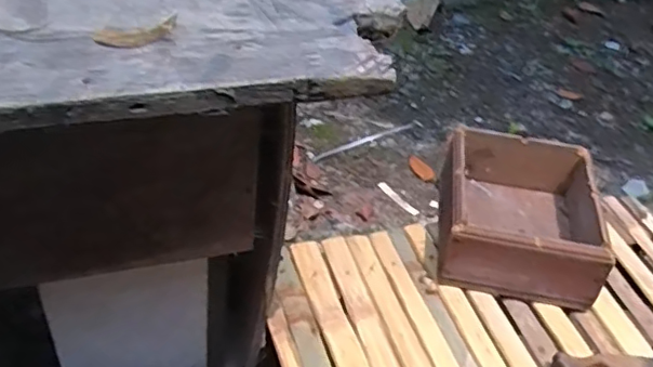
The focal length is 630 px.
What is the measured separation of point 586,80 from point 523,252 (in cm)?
134.0

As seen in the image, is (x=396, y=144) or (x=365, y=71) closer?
(x=365, y=71)

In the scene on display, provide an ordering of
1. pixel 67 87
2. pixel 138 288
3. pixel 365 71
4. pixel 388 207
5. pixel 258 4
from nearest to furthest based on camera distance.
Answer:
pixel 67 87 → pixel 365 71 → pixel 258 4 → pixel 138 288 → pixel 388 207

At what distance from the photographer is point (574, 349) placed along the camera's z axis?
76.6cm

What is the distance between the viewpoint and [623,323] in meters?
0.799

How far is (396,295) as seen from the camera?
0.795 metres

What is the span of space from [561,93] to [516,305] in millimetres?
1211

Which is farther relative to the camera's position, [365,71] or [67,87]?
[365,71]

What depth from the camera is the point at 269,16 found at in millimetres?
425

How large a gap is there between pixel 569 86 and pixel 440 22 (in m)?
0.517

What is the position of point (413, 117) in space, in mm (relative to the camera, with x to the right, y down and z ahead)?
(237, -178, 1709)

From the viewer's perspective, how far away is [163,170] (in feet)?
1.582

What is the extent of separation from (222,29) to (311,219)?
98.4cm

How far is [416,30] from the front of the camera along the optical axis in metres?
2.097

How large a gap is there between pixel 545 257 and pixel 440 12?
1602 mm

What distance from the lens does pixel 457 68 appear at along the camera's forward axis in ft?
6.335

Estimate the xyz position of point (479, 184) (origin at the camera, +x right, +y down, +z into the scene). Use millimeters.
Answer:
(236, 2, 966)

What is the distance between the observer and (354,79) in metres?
0.380

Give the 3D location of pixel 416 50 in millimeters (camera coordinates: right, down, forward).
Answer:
(295, -432, 2054)

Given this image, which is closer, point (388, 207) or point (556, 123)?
point (388, 207)

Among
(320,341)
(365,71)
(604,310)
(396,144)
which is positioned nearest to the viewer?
(365,71)

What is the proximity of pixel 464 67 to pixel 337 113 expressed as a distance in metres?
0.495

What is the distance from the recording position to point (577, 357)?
0.734m
